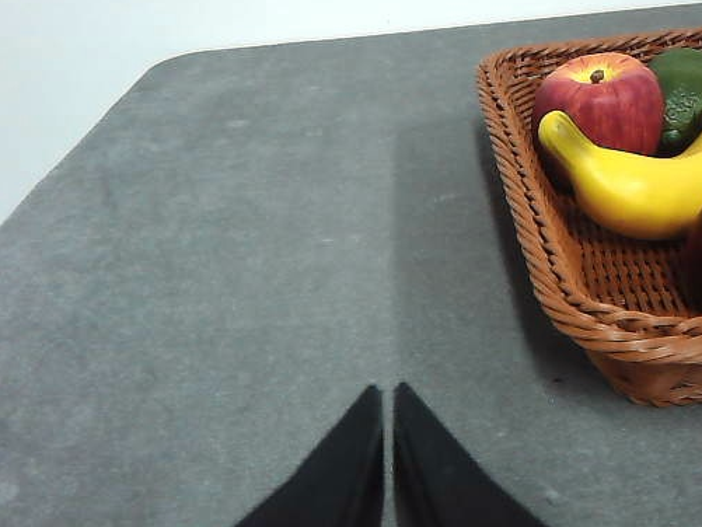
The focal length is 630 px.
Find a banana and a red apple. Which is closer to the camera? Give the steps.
Banana: at (641, 196), depth ≈ 29.1 cm
Red apple: at (610, 94), depth ≈ 32.6 cm
Comparison: 29.1 < 32.6
Closer to the camera: banana
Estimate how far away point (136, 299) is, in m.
0.34
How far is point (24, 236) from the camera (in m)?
0.41
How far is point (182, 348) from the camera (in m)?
0.31
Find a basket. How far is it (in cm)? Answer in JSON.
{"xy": [607, 288], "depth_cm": 29.9}
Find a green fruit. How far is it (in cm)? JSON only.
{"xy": [694, 77], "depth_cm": 36.5}
